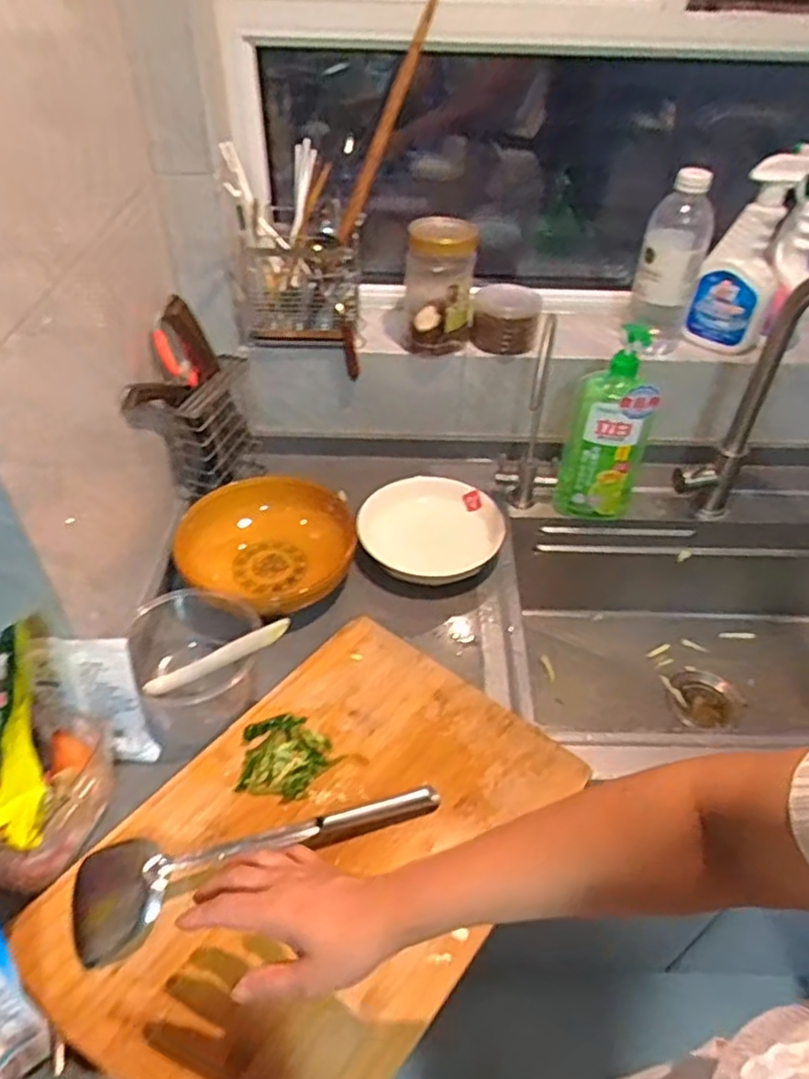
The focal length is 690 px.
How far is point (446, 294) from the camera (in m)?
0.941
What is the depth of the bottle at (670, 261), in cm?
97.1
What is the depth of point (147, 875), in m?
0.608
